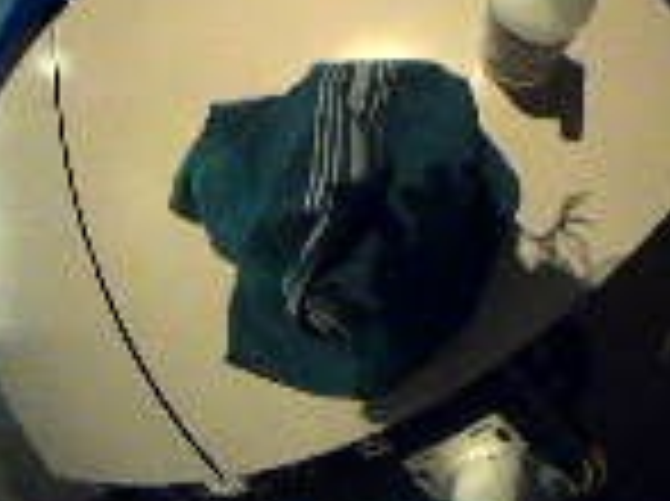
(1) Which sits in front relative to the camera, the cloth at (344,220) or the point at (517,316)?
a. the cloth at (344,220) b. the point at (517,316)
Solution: a
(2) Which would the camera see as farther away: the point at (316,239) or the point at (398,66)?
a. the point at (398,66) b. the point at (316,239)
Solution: a
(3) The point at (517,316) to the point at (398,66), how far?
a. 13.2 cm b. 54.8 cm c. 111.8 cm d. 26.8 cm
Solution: d
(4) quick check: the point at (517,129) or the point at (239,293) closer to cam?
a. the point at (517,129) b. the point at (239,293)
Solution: a
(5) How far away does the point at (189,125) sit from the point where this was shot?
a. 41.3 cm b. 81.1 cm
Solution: a
